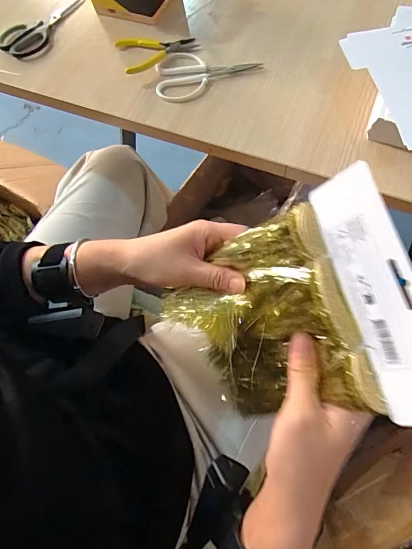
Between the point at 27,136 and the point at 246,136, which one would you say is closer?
the point at 246,136

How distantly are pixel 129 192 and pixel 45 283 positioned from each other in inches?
13.48

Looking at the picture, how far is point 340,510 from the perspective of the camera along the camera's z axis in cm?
54.6

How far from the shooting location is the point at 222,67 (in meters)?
0.475

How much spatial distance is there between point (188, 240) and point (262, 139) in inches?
7.22

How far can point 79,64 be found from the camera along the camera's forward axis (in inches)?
20.57

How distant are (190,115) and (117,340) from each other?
11.45 inches

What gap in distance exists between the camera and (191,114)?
0.453 metres

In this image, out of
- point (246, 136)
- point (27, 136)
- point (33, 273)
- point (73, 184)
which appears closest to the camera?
point (33, 273)

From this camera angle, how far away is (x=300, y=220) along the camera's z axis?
263 mm

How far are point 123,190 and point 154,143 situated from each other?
68.0 centimetres

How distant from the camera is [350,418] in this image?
27.5 cm

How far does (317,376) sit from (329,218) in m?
0.123

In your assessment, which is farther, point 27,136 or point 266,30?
point 27,136

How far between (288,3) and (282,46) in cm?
11.2

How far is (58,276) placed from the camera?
0.387m

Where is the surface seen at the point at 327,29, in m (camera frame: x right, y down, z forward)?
(0.183, -0.372, 0.488)

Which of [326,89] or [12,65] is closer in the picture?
[326,89]

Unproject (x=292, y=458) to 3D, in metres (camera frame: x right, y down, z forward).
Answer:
(0.063, 0.125, 0.275)

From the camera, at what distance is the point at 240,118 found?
447 millimetres

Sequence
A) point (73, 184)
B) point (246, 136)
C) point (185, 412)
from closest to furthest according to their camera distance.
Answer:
1. point (246, 136)
2. point (185, 412)
3. point (73, 184)

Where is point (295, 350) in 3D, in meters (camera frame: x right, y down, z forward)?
(0.073, 0.057, 0.297)

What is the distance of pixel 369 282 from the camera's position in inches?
9.35
